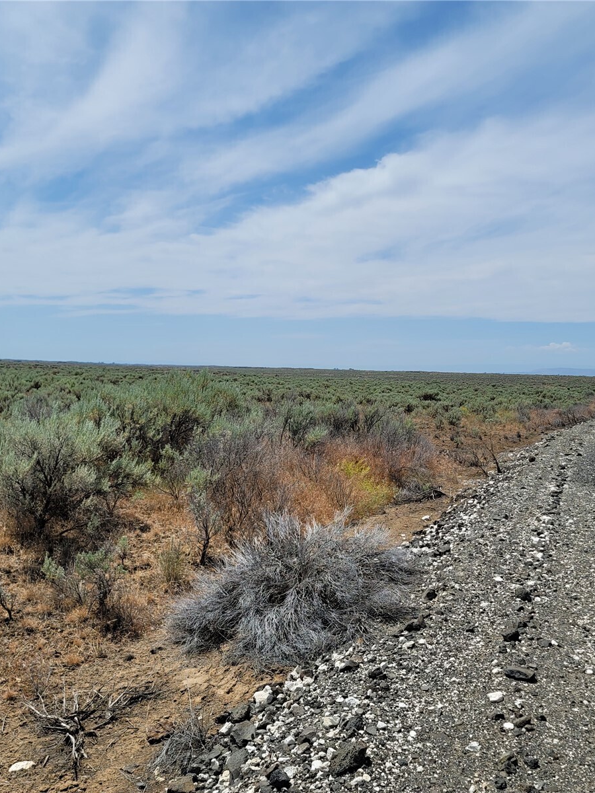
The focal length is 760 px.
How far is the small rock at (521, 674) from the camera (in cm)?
389.3
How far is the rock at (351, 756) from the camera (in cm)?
315.4
